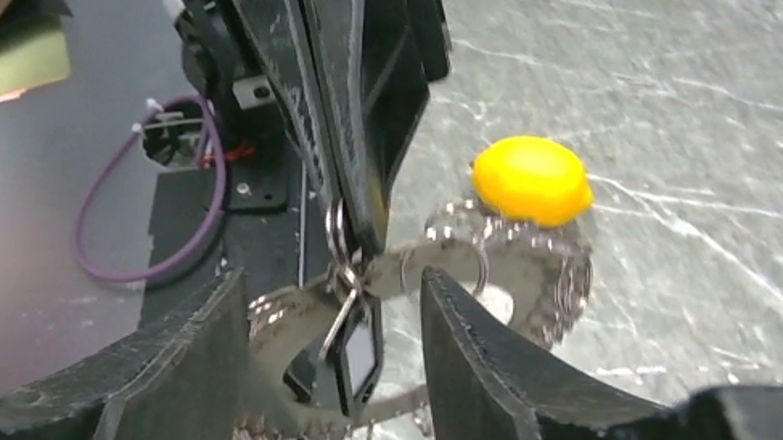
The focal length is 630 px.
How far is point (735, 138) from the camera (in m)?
0.54
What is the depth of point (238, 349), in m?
0.14
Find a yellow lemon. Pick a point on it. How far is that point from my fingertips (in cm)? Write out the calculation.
Where the fingertips would meet: at (331, 281), depth: about 14.9 cm
Yellow lemon: at (529, 177), depth: about 45.9 cm
Ahead = object depth - fingertip depth = 45.9 - 14.9 = 31.0 cm
Right of the fingertips: about 13.3 cm
Down from the fingertips: about -3.7 cm
Total distance = sqrt(ahead^2 + right^2 + down^2) = sqrt(31.0^2 + 13.3^2 + (-3.7)^2) = 33.9 cm
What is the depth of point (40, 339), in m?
0.47
